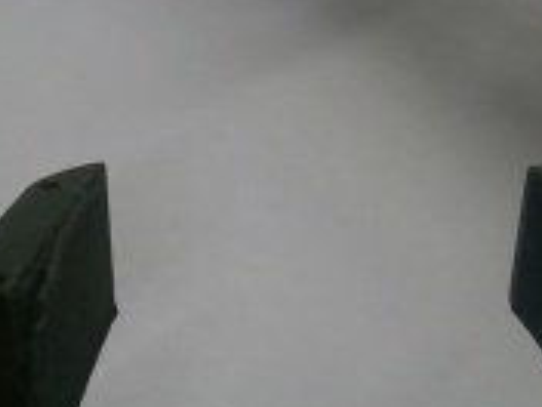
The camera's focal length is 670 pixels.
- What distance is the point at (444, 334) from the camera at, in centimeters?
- 21.8 cm.
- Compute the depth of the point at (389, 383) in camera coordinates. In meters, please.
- 0.199 m.
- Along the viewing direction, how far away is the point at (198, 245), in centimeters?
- 19.1 cm.
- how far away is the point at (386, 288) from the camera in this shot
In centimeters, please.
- 21.6 cm.
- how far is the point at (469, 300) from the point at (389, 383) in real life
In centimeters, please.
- 4.9 cm.
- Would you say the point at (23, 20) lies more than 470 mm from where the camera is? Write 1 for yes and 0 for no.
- 0
